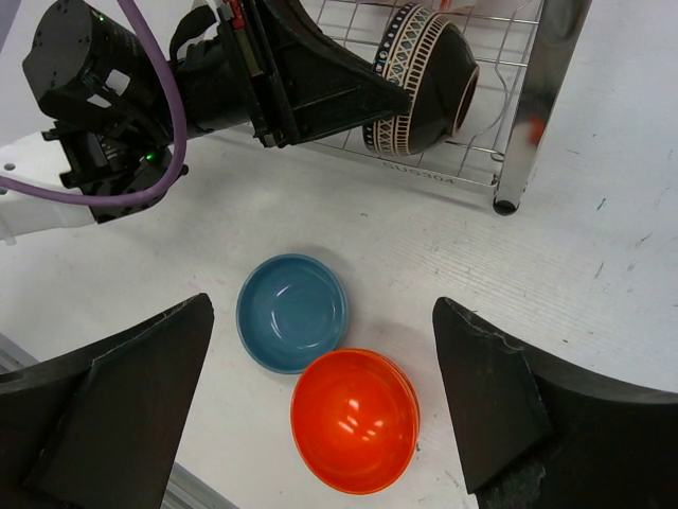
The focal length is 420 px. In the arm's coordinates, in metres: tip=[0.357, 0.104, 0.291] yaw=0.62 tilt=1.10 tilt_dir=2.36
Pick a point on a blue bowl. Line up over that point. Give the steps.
Blue bowl: pixel (292, 302)
Going straight down, the gripper lands at: (420, 326)
Gap right in the picture ≈ -0.134 m
Gap up in the picture ≈ 0.024 m
Picture right, in the arm's axes = (cos(yaw), sin(yaw)) = (cos(0.62), sin(0.62)) = (0.814, 0.581)
Picture up, in the arm's axes = (-sin(yaw), cos(yaw)) = (-0.581, 0.814)
Move = gap right × picture right + gap up × picture up = -0.134 × (0.814, 0.581) + 0.024 × (-0.581, 0.814) = (-0.123, -0.058) m
Target = tip + move = (0.357, 0.104) + (-0.123, -0.058) = (0.234, 0.046) m
Distance to move = √((-0.123)² + (-0.058)²) = 0.136 m
Already lined up (within 0.02 m)? 0.136 ≥ 0.02, so no
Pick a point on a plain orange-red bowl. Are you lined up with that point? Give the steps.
Plain orange-red bowl: pixel (354, 414)
Going straight down, the gripper lands at: (420, 326)
Gap right in the picture ≈ -0.052 m
Gap up in the picture ≈ -0.077 m
Picture right, in the arm's axes = (cos(yaw), sin(yaw)) = (cos(0.62), sin(0.62)) = (0.814, 0.581)
Picture up, in the arm's axes = (-sin(yaw), cos(yaw)) = (-0.581, 0.814)
Move = gap right × picture right + gap up × picture up = -0.052 × (0.814, 0.581) + (-0.077) × (-0.581, 0.814) = (0.002, -0.093) m
Target = tip + move = (0.357, 0.104) + (0.002, -0.093) = (0.359, 0.011) m
Distance to move = √(0.002² + (-0.093)²) = 0.093 m
Lined up (within 0.02 m)? 0.093 ≥ 0.02, so no
